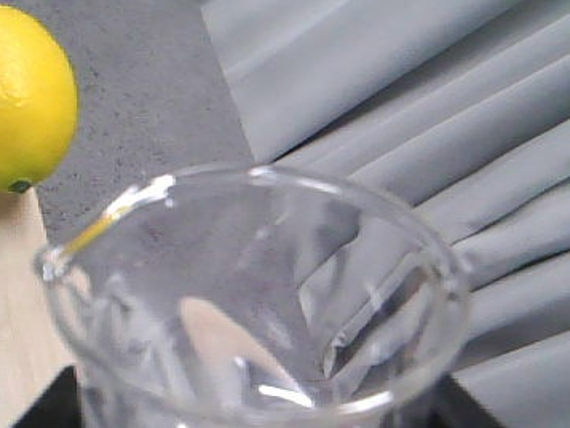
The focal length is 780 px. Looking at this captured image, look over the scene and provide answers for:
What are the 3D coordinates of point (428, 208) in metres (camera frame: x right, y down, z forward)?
(0.116, -0.005, 0.637)

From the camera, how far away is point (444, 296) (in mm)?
162

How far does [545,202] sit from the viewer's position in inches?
22.88

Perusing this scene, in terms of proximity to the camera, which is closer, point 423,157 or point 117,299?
point 117,299

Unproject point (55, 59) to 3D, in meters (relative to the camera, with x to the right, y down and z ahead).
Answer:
(-0.100, -0.067, 0.336)

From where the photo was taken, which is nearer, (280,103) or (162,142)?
(162,142)

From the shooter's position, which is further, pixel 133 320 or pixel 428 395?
pixel 133 320

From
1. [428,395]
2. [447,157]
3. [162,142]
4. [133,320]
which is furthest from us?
[447,157]

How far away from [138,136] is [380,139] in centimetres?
21.7

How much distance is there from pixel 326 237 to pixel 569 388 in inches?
18.22

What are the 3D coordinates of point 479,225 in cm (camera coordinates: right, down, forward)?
(14.8, 0.9, 60.0)

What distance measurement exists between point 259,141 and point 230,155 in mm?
59

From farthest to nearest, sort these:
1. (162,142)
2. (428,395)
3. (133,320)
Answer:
(162,142) → (133,320) → (428,395)

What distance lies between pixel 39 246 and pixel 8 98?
0.09m

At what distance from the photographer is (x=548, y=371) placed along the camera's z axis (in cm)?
57.0

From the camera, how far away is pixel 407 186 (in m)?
0.65

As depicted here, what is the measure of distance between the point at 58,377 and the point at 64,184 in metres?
0.35

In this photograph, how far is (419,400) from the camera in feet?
0.34

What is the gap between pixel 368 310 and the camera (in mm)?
165

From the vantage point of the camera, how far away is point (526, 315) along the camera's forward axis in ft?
1.90

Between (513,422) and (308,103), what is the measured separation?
1.039 feet

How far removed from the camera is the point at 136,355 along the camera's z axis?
151 mm

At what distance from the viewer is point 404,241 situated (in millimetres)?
170
